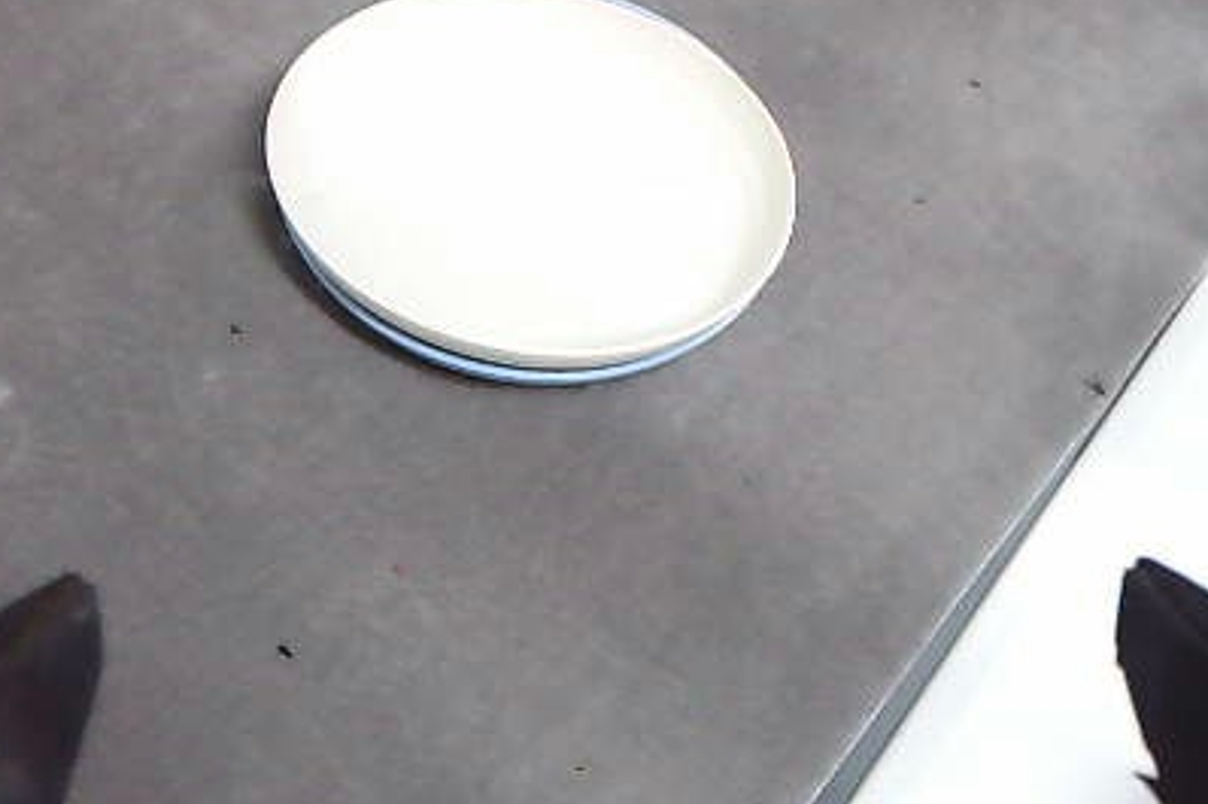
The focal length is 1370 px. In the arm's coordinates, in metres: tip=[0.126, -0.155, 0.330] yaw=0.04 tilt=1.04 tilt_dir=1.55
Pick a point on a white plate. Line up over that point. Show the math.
White plate: pixel (520, 165)
Going straight down, the gripper lands: below the image
Gap right in the image ≈ -0.008 m
Gap up in the image ≈ 0.327 m
Image right, in the arm's axes = (cos(yaw), sin(yaw)) = (cos(0.04), sin(0.04)) = (0.999, 0.040)
Image up, in the arm's axes = (-sin(yaw), cos(yaw)) = (-0.040, 0.999)
Move = gap right × image right + gap up × image up = -0.008 × (0.999, 0.040) + 0.327 × (-0.040, 0.999) = (-0.021, 0.326) m
Goal = tip + move = (0.126, -0.155) + (-0.021, 0.326) = (0.105, 0.171) m
Length of the move = √((-0.021)² + 0.326²) = 0.327 m
Lined up already (within 0.02 m)? 0.327 ≥ 0.02, so no
